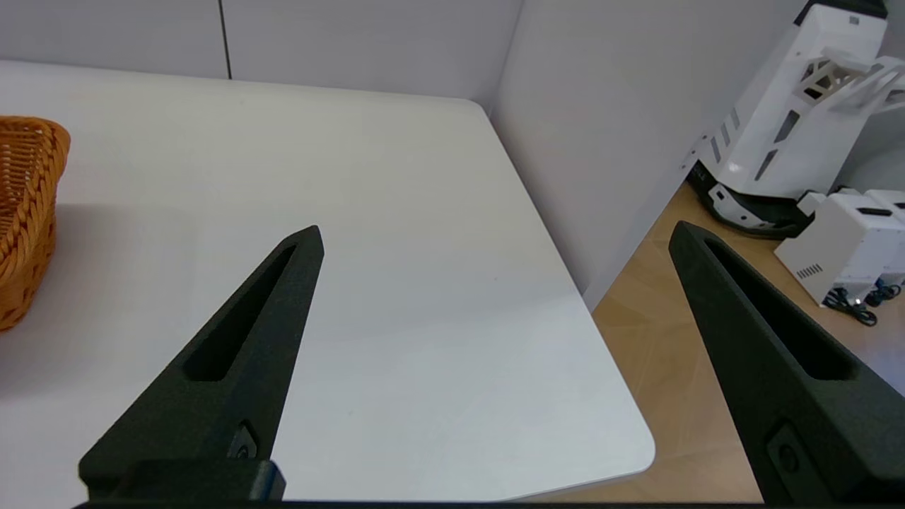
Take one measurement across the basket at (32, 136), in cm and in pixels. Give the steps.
True size ≈ 14.6 cm
Edges: (34, 118), (34, 293)
Size in pixels = 293 - 118 = 175 px
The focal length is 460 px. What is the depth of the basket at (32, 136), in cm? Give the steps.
Depth = focal length × true size / size in pixels = 460 × 14.6 / 175 = 38.4 cm
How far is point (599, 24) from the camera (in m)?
0.48
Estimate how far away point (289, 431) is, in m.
0.33
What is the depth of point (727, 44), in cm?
33.8
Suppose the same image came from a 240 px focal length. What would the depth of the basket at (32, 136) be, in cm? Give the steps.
Depth = focal length × true size / size in pixels = 240 × 14.6 / 175 = 20.0 cm
